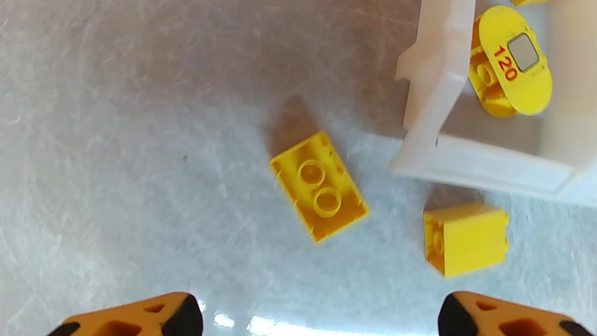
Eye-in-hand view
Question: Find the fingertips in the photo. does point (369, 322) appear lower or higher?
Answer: In the photo, point (369, 322) appears lower than the fingertips.

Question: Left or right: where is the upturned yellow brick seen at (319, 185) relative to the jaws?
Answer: That's right.

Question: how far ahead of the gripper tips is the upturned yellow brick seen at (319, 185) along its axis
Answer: Approx. 0.08 meters.

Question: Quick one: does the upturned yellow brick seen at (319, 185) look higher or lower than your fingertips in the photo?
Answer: In the photo, the upturned yellow brick seen at (319, 185) appears higher than the fingertips.

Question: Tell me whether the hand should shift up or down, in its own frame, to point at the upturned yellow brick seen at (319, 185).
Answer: It's down.

